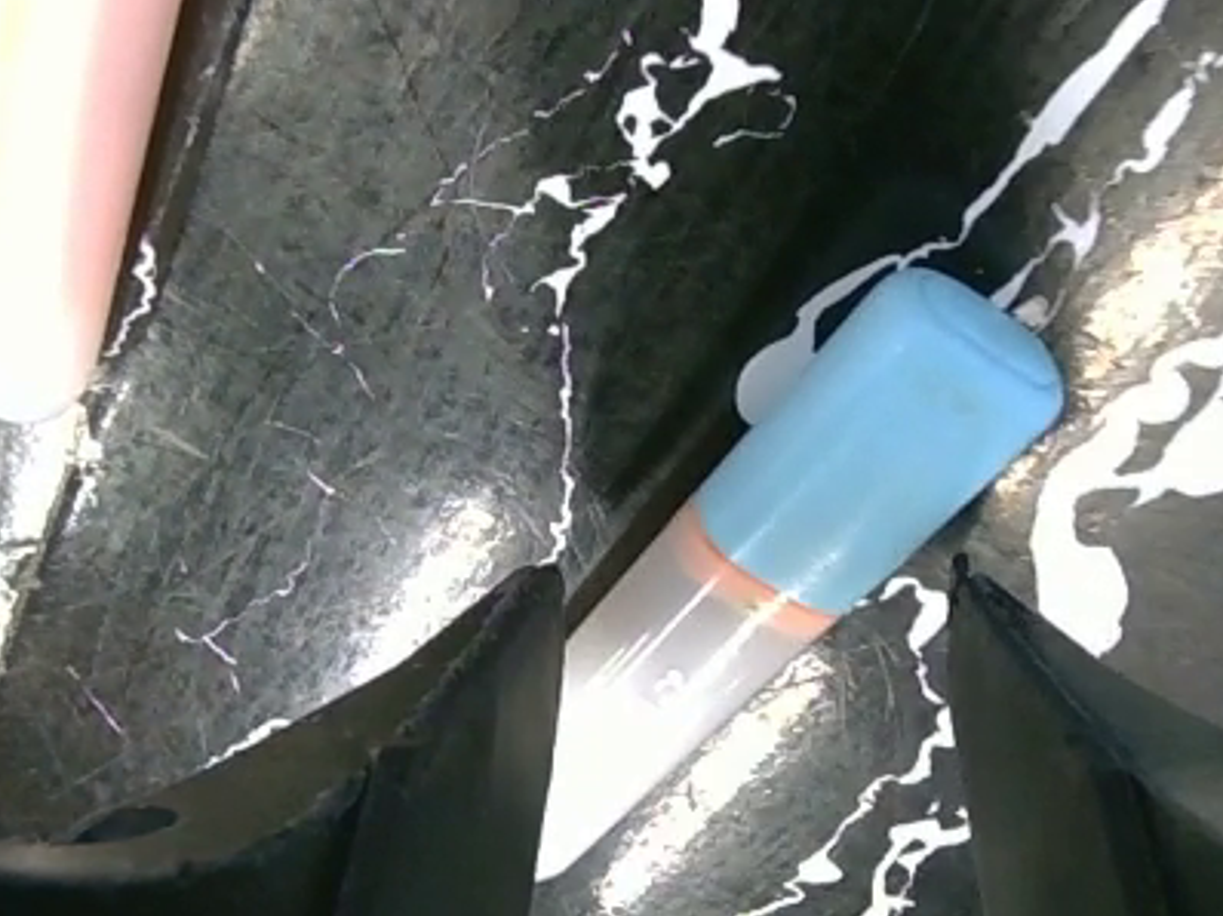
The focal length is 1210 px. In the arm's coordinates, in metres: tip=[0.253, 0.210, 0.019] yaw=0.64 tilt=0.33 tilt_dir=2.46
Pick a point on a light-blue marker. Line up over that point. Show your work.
Light-blue marker: at (828, 508)
Where the gripper would land: (747, 600)
Error right in the image ~ 0.010 m
Error up in the image ~ 0.017 m
Image right, in the arm's axes = (cos(yaw), sin(yaw)) = (cos(0.64), sin(0.64)) = (0.802, 0.597)
Image up, in the arm's axes = (-sin(yaw), cos(yaw)) = (-0.597, 0.802)
Move = error right * image right + error up * image up = 0.010 * (0.802, 0.597) + 0.017 * (-0.597, 0.802) = (-0.002, 0.020) m
New position = tip + move = (0.253, 0.210) + (-0.002, 0.020) = (0.251, 0.230) m
Distance to move = sqrt((-0.002)**2 + 0.020**2) = 0.02010 m
Lined up before moving (within 0.02 m)? 0.02010 >= 0.02, so no
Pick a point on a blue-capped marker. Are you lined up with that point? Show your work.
Blue-capped marker: at (880, 441)
Where the gripper would land: (747, 600)
Error right in the image ~ 0.015 m
Error up in the image ~ 0.027 m
Image right, in the arm's axes = (cos(yaw), sin(yaw)) = (cos(0.64), sin(0.64)) = (0.802, 0.597)
Image up, in the arm's axes = (-sin(yaw), cos(yaw)) = (-0.597, 0.802)
Move = error right * image right + error up * image up = 0.015 * (0.802, 0.597) + 0.027 * (-0.597, 0.802) = (-0.004, 0.031) m
New position = tip + move = (0.253, 0.210) + (-0.004, 0.031) = (0.249, 0.241) m
Distance to move = sqrt((-0.004)**2 + 0.031**2) = 0.031 m
Lined up (within 0.02 m)? 0.031 >= 0.02, so no
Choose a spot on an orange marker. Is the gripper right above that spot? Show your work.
Orange marker: at (29, 32)
Where the gripper would land: (747, 600)
Error right in the image ~ -0.065 m
Error up in the image ~ 0.070 m
Image right, in the arm's axes = (cos(yaw), sin(yaw)) = (cos(0.64), sin(0.64)) = (0.802, 0.597)
Image up, in the arm's axes = (-sin(yaw), cos(yaw)) = (-0.597, 0.802)
Move = error right * image right + error up * image up = -0.065 * (0.802, 0.597) + 0.070 * (-0.597, 0.802) = (-0.094, 0.017) m
New position = tip + move = (0.253, 0.210) + (-0.094, 0.017) = (0.159, 0.227) m
Distance to move = sqrt((-0.094)**2 + 0.017**2) = 0.096 m
Lined up (within 0.02 m)? 0.096 >= 0.02, so no
